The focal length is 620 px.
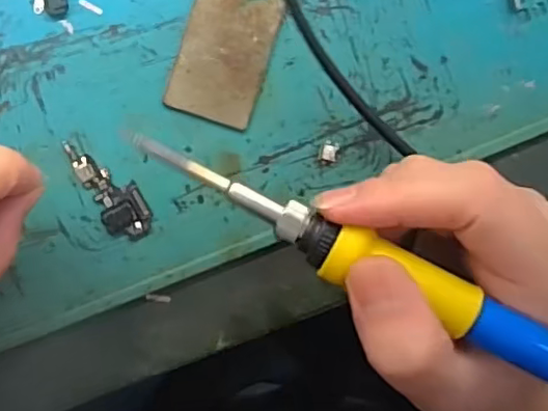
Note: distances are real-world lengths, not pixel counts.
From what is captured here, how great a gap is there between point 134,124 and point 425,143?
0.125m

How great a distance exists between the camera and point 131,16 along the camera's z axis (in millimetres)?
243

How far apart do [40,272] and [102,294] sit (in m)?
0.026

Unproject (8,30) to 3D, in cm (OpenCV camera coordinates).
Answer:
(-10.8, -7.0, 23.1)

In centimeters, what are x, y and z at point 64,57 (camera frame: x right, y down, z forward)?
(-8.6, -6.0, 23.9)

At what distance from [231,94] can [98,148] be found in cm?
6.0

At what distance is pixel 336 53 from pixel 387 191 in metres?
0.093

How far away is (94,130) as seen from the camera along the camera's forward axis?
9.63 inches

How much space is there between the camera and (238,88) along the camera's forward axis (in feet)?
0.837

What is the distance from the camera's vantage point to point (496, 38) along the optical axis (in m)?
0.281

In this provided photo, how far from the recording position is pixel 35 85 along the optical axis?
23.7 centimetres

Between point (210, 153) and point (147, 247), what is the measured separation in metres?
0.047

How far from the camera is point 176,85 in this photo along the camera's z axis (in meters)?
0.247

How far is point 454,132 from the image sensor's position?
282mm

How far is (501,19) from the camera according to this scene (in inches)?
11.02

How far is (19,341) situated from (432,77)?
0.205m

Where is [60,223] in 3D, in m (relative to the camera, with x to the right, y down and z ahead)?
(-0.088, 0.008, 0.245)

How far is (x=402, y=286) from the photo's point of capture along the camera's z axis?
0.191 metres
